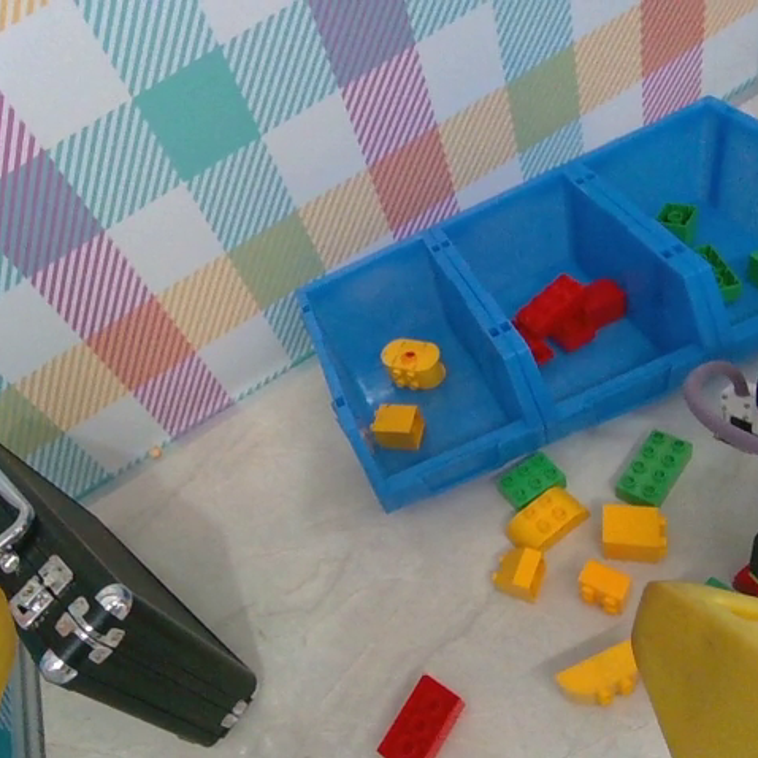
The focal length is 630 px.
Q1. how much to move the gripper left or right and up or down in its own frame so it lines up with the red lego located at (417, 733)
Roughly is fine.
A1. To line the gripper up with the red lego located at (417, 733) in its own frame, it should move 71 millimeters to the right and 339 millimeters down.

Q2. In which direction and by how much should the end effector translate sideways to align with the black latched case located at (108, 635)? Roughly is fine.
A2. For the black latched case: 123 millimeters to the left.

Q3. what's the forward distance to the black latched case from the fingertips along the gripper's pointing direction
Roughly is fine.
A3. 195 millimeters.

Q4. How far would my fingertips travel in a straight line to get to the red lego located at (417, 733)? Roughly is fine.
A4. Roughly 406 millimeters.

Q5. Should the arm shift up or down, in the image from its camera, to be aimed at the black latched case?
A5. Head down to aim at the black latched case.

